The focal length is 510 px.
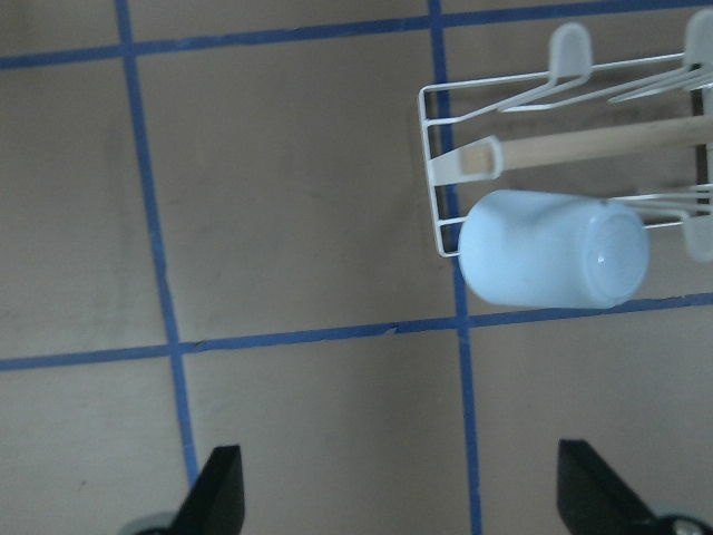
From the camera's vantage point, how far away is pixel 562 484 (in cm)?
14.5

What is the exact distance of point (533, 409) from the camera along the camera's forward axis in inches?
17.42

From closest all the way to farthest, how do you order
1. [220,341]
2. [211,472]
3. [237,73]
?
[211,472]
[237,73]
[220,341]

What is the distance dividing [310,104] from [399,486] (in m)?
0.330

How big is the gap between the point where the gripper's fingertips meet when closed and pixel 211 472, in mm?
58

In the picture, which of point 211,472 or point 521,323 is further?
point 521,323

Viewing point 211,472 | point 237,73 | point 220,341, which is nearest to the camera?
point 211,472

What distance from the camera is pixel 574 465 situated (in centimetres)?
13.5

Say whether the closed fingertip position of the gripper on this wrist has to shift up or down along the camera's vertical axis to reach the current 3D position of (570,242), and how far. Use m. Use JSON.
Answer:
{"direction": "up", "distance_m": 0.071}

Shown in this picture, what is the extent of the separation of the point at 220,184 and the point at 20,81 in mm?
171

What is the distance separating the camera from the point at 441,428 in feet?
1.452

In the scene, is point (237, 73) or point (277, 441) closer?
point (237, 73)

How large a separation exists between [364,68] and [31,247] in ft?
0.994

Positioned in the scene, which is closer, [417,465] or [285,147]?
[285,147]

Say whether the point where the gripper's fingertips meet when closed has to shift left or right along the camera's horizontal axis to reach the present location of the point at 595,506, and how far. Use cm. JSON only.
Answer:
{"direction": "right", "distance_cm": 4.5}

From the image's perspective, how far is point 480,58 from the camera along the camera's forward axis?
0.405m

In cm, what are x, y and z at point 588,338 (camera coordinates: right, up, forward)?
(19.1, -6.3, 43.5)

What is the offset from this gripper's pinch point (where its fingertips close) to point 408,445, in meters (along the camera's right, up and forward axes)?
(0.028, -0.096, 0.284)

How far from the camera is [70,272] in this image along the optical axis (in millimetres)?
417

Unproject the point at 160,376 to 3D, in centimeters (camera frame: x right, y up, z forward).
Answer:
(-16.9, -9.3, 43.0)

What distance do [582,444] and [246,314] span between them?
325mm

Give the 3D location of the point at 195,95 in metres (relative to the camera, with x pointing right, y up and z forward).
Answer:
(-0.131, 0.132, 0.402)

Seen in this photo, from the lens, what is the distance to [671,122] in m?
0.243

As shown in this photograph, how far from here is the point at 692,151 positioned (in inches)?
16.43

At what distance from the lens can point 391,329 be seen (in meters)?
0.430

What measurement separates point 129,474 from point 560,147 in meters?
0.424

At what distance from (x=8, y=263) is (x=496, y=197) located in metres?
0.384
